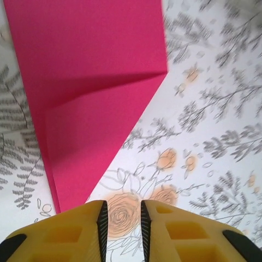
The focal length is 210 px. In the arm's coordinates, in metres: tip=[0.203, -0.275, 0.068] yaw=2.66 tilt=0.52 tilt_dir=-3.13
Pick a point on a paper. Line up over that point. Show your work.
Paper: pixel (91, 82)
Where the gripper would land: (86, 167)
Offset right in the picture ≈ 0.006 m
Offset up in the picture ≈ 0.055 m
Picture right, in the arm's axes = (cos(yaw), sin(yaw)) = (cos(2.66), sin(2.66)) = (-0.886, 0.463)
Picture up, in the arm's axes = (-sin(yaw), cos(yaw)) = (-0.463, -0.886)
Move = offset right × picture right + offset up × picture up = 0.006 × (-0.886, 0.463) + 0.055 × (-0.463, -0.886) = (-0.031, -0.046) m
New position = tip + move = (0.203, -0.275) + (-0.031, -0.046) = (0.172, -0.321) m
Length of the move = √((-0.031)² + (-0.046)²) = 0.055 m
Lined up already (within 0.02 m)? 0.055 ≥ 0.02, so no
